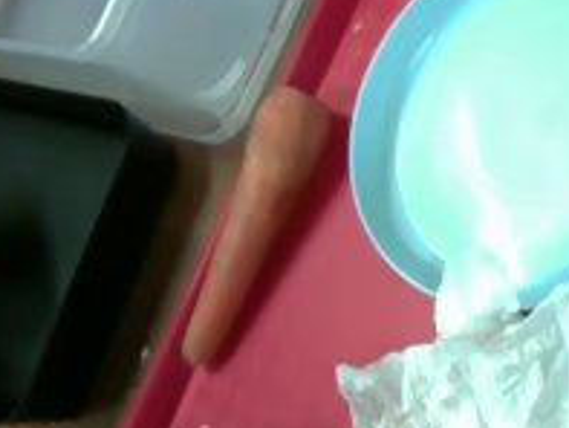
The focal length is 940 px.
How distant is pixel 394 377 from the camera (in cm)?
35.3

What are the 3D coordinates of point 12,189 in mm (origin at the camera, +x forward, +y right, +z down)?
(654, -166, -15)

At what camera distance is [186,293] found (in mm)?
526

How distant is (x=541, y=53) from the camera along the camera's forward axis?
16.38 inches

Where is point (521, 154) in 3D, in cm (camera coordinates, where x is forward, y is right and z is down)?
(40.8, 10.6, -2.7)

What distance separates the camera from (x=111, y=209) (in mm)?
529

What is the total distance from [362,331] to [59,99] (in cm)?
27.4

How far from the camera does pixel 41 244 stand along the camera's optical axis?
2.018ft

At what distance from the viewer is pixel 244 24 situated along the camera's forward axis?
530 mm

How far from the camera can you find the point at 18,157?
0.66 meters

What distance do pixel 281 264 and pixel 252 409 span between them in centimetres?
7.2

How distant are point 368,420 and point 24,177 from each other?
0.36m

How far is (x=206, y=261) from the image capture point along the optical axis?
19.65 inches

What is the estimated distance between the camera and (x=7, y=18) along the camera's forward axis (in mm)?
716

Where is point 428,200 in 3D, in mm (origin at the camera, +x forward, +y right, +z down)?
(431, 68, -6)

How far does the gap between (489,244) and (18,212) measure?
34.5 cm
